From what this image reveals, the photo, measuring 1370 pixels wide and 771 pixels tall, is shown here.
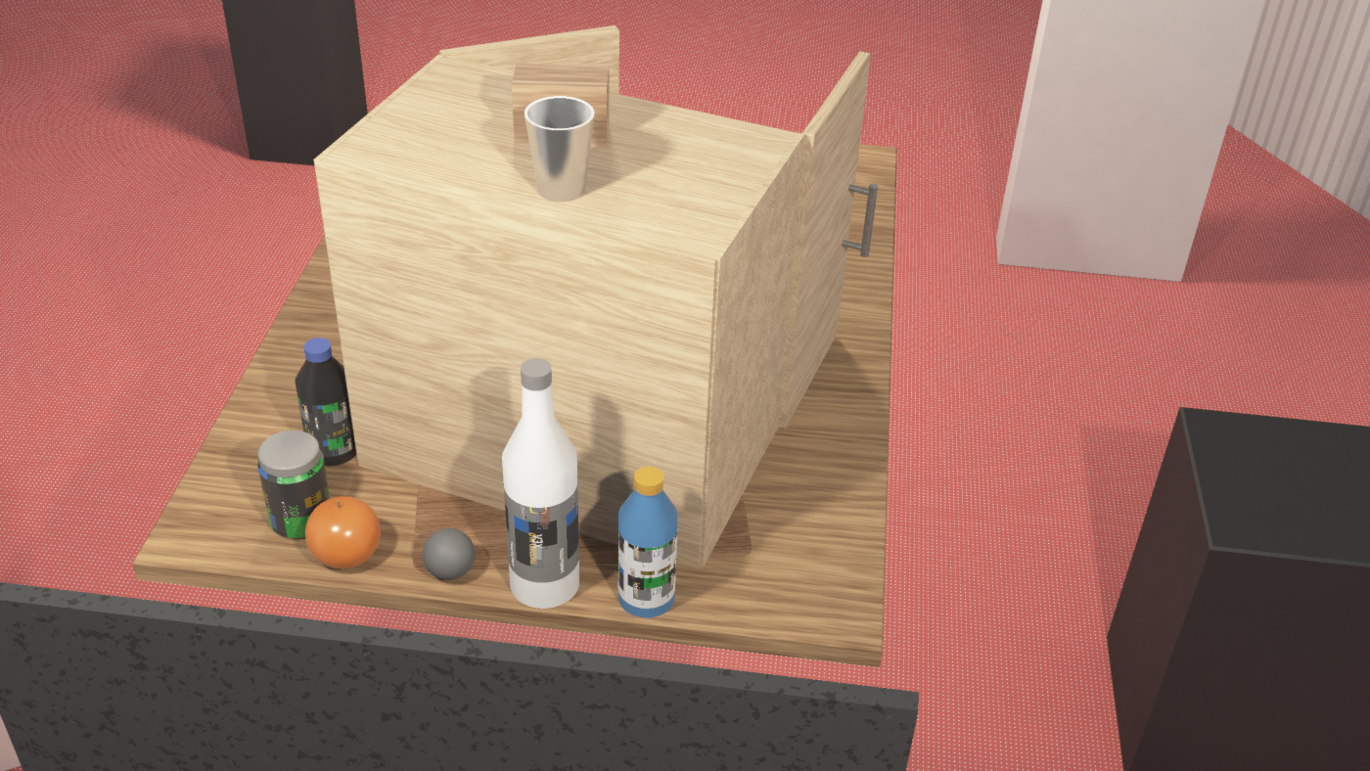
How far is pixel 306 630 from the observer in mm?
1268

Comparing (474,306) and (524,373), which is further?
(474,306)

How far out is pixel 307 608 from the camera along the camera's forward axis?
2656 millimetres

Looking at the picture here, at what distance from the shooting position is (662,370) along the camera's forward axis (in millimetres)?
1480

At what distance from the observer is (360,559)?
1594mm

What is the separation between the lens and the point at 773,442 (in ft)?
5.930

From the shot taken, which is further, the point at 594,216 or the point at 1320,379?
the point at 1320,379

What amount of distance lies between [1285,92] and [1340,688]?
2.244m

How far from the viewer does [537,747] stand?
131.8 centimetres

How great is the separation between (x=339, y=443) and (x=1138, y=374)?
2.095 metres

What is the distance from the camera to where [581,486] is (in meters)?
1.626

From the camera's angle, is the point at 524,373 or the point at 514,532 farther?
the point at 514,532

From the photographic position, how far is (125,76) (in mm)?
4200

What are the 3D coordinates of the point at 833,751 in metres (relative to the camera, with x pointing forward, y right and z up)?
(1.269, 0.128, -0.317)

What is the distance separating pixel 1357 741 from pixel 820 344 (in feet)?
3.700

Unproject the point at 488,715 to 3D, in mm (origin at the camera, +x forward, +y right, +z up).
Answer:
(1299, -174, -292)

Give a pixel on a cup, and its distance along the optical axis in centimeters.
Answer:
[560, 146], 139.7 centimeters

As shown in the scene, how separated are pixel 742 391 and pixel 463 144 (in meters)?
0.397
